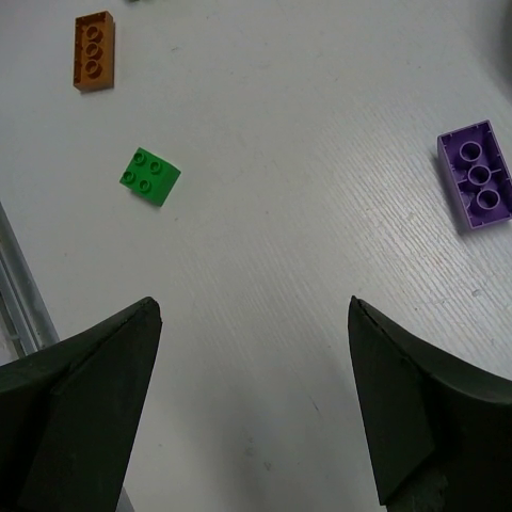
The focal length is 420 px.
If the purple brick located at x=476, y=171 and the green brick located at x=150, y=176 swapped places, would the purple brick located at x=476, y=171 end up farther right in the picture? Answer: No
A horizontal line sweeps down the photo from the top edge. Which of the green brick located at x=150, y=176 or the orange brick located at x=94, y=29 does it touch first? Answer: The orange brick
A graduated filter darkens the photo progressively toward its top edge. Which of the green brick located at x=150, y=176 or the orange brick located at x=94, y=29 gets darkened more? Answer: The orange brick
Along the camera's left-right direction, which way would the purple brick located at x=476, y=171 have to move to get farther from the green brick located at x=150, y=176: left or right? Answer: Right
